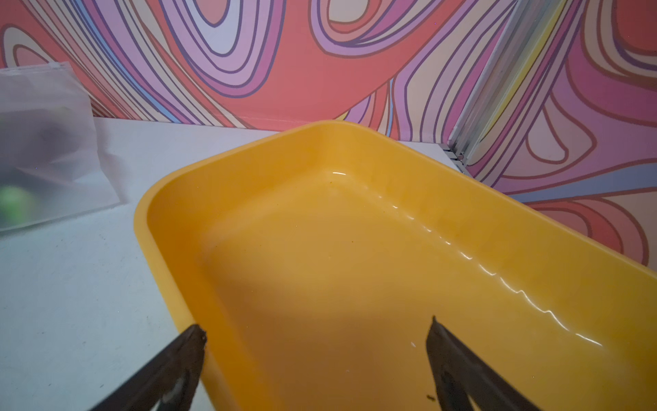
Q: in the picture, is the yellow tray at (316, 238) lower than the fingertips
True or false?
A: False
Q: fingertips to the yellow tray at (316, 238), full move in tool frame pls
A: 3 mm left; 47 mm down; 135 mm forward
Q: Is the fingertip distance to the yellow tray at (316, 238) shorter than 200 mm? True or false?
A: True
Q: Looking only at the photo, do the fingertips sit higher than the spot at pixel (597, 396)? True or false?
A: True
